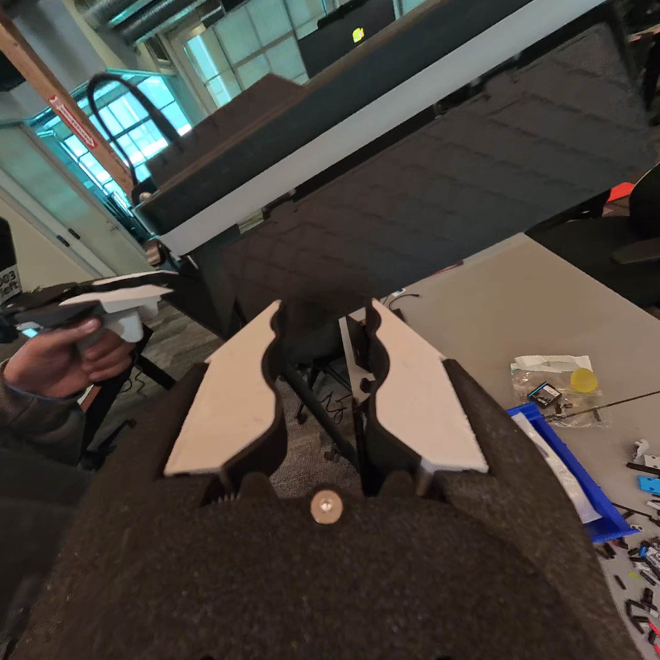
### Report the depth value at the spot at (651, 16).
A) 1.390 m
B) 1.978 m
B)

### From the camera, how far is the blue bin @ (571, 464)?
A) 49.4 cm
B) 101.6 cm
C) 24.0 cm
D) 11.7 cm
A)

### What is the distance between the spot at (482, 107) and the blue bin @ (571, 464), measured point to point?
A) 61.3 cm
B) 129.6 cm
A)

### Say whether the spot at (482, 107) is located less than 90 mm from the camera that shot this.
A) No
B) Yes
A)

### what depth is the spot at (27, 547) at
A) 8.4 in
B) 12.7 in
A)

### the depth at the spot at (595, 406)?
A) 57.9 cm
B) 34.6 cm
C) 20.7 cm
A)

